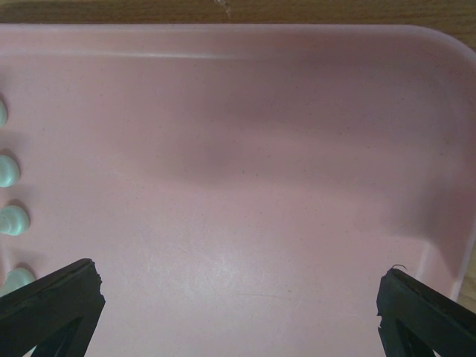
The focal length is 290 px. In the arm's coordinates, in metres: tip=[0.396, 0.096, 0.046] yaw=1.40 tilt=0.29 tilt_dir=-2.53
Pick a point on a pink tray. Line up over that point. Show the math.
Pink tray: pixel (242, 174)
Going straight down, the gripper lands at: (257, 239)
Error right in the picture ~ -0.007 m
Error up in the picture ~ 0.028 m
Picture right, in the arm's axes = (cos(yaw), sin(yaw)) = (cos(1.40), sin(1.40)) = (0.170, 0.985)
Picture up, in the arm's axes = (-sin(yaw), cos(yaw)) = (-0.985, 0.170)
Move = error right * picture right + error up * picture up = -0.007 * (0.170, 0.985) + 0.028 * (-0.985, 0.170) = (-0.029, -0.002) m
Goal = tip + move = (0.396, 0.096) + (-0.029, -0.002) = (0.367, 0.094) m
Length of the move = sqrt((-0.029)**2 + (-0.002)**2) = 0.029 m
Lined up to begin with (within 0.02 m)? 0.029 >= 0.02, so no
